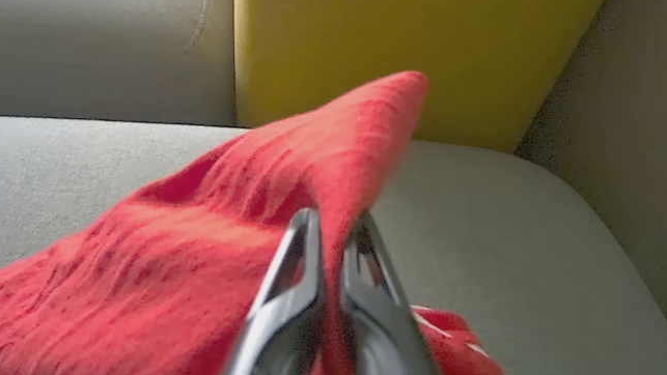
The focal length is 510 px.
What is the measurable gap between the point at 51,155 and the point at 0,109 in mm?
202

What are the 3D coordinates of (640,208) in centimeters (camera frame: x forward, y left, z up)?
(41.9, -24.7, -1.7)

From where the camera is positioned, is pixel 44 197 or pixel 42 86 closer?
pixel 44 197

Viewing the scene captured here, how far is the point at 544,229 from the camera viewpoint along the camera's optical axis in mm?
369

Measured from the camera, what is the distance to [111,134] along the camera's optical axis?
36.1 cm

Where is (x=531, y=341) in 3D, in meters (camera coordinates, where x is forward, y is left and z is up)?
(0.300, -0.111, -0.086)

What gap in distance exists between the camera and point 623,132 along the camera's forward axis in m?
0.421

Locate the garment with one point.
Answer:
(157,323)

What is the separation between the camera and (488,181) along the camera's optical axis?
1.318 feet

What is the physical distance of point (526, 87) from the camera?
0.475 metres

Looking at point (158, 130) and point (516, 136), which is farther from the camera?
point (516, 136)

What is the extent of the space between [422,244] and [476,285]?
0.041 m

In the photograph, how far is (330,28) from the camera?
42.5 centimetres

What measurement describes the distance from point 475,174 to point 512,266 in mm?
92

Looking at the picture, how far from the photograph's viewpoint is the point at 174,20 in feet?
1.719

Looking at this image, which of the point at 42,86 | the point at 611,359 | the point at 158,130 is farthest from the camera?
the point at 42,86

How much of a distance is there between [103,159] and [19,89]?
0.216 metres

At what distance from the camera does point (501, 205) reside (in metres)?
0.381
